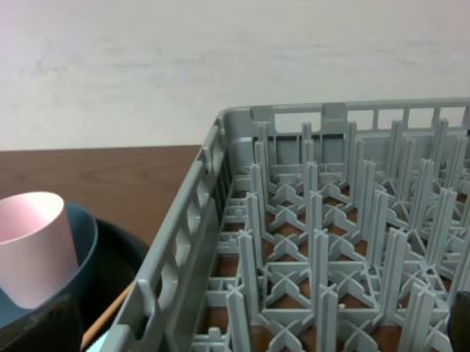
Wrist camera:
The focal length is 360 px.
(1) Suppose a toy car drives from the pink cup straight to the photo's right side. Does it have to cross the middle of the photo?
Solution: yes
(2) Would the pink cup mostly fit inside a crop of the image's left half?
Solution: yes
